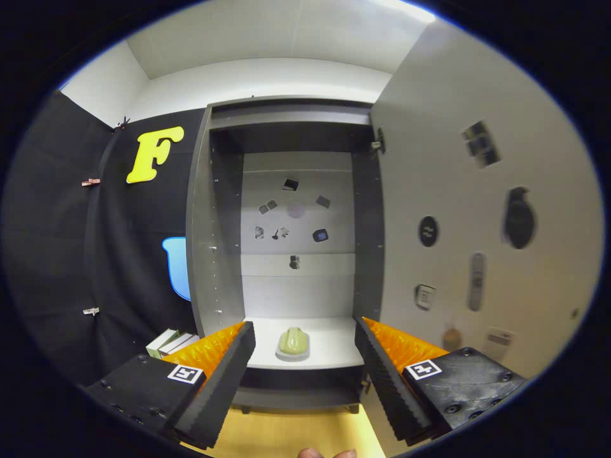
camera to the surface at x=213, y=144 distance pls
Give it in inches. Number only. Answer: 15.4
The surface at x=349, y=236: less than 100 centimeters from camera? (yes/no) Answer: Yes.
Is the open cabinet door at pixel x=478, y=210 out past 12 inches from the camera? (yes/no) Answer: No.
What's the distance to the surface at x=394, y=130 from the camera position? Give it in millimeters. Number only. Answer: 284
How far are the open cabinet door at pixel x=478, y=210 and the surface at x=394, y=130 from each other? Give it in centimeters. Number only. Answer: 22.3
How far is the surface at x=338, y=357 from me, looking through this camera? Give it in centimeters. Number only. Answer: 36.5
